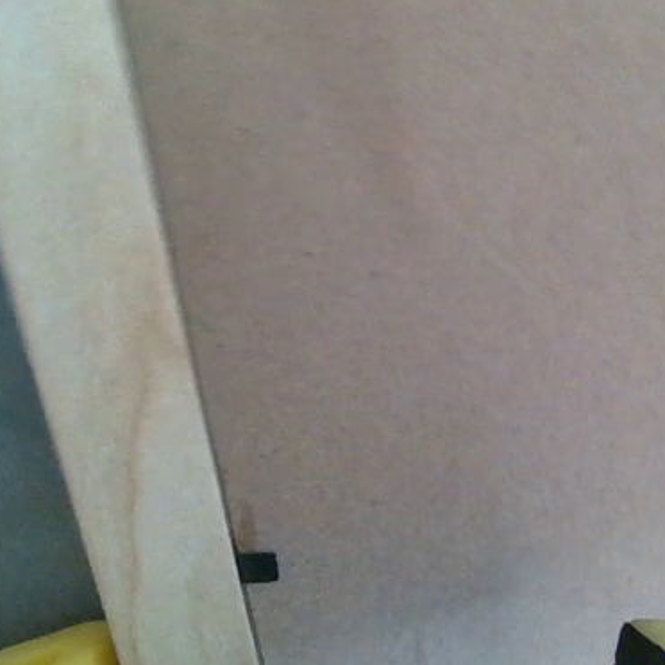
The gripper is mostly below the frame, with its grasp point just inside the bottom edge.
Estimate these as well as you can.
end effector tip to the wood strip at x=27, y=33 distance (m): 0.080
